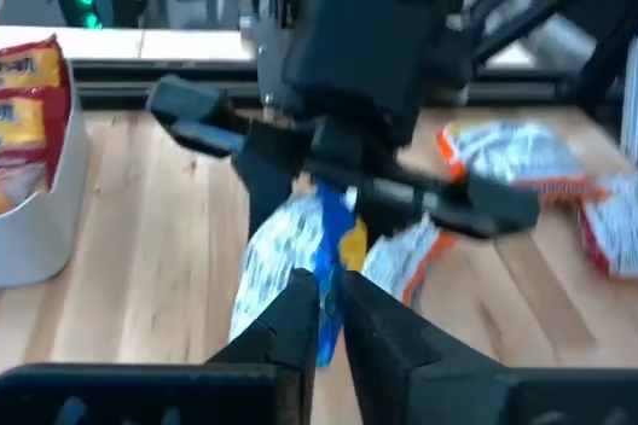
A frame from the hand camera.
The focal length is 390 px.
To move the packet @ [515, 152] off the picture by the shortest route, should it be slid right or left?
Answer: right
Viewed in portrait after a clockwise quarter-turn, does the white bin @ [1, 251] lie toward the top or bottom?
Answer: top
